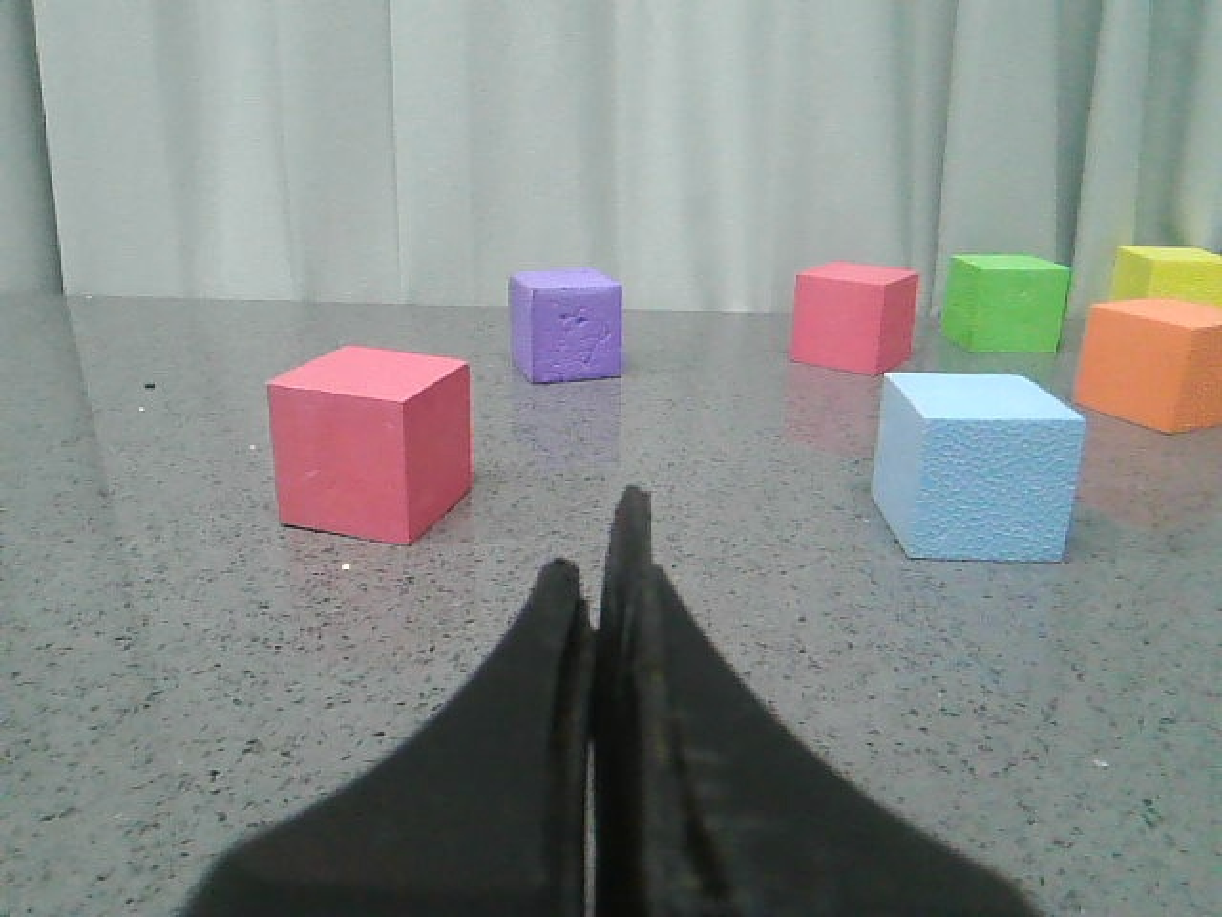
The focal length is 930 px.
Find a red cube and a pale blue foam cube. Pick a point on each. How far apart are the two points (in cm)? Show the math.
Red cube: pixel (371, 425), depth ≈ 35.6 cm
Pale blue foam cube: pixel (978, 453), depth ≈ 35.1 cm
Gap across the image ≈ 22.8 cm
Depth gap = 35.6 − 35.1 = 0.5 cm
Straight-line distance = √(gap across the image² + depth gap²) = √(22.8² + 0.5²) = 22.8 cm
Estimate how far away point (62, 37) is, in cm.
73.7
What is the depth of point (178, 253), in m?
0.787
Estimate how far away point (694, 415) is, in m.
0.526
